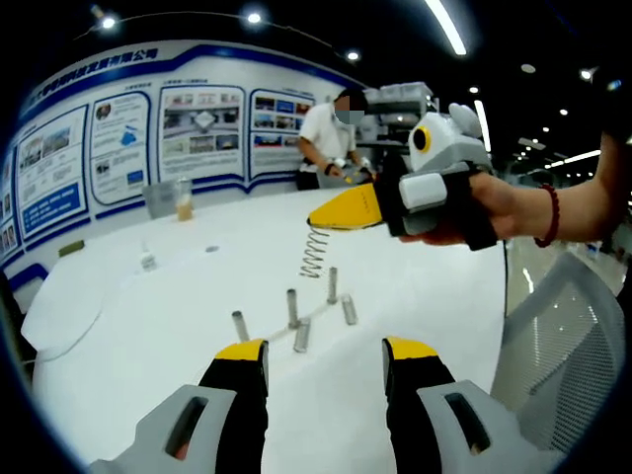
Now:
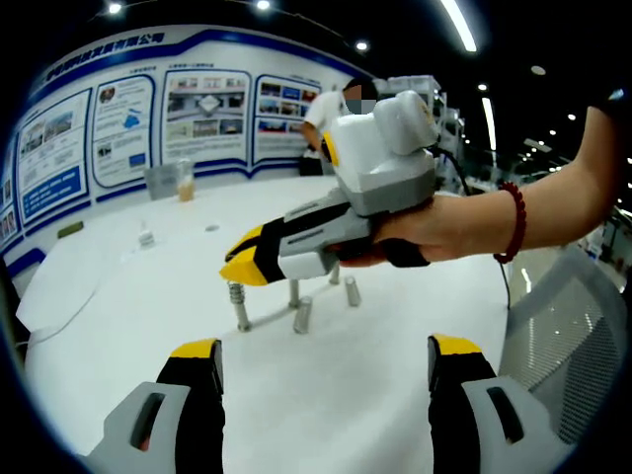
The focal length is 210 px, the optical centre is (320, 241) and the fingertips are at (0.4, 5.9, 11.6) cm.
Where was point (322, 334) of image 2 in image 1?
[321, 352]
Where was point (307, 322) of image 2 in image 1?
[306, 342]
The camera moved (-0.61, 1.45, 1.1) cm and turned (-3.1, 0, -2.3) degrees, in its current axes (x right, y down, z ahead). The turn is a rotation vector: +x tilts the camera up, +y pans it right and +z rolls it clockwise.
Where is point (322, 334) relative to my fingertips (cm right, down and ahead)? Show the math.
In image 1: (321, 352)
Lens distortion: small
Without the rotation = (321, 352) rotated by (3.1, 0, 2.3) degrees = (317, 338)
Parallax in x = 317 - 322 = -5 px, too small to triangulate
Estimated depth ≈ 21.7 cm
Right of the camera ≈ 0.2 cm
Down from the camera ≈ 10.3 cm
Offset = (right, down, depth) - fingertips = (0.2, 10.3, 21.7) - (0.4, 5.9, 11.6) = (-0.2, 4.4, 10.1) cm
Would closing now pinch that exact spot? no
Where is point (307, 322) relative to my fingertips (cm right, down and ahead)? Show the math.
In image 1: (306, 342)
Lens distortion: small
Without the rotation = (306, 342) rotated by (3.1, 0, 2.3) degrees = (303, 328)
Parallax in y = 328 - 322 = 6 px, too small to triangulate
Estimated depth ≈ 22.9 cm
Right of the camera ≈ -1.6 cm
Down from the camera ≈ 9.3 cm
Offset = (right, down, depth) - fingertips = (-1.6, 9.3, 22.9) - (0.4, 5.9, 11.6) = (-2.0, 3.4, 11.3) cm
Would closing now pinch that exact spot? no
